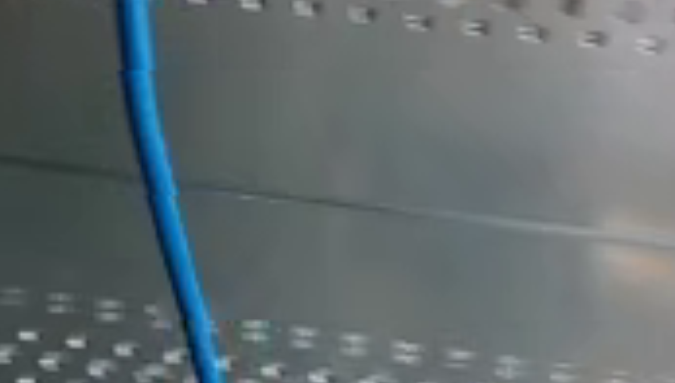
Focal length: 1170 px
Input: What depth would a depth sensor at the camera report for the spot at (653, 9), in cm? No need to be exact. Return JSON.
Output: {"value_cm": 43}
Input: Is the spot at (427, 252) less than 60 cm away from where the picture was taken? Return JSON.
Output: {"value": true}
Input: What's the as-the-crow-flies distance from the spot at (263, 224) to the spot at (99, 302), in cm? No need to be exact. Return JSON.
Output: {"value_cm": 7}
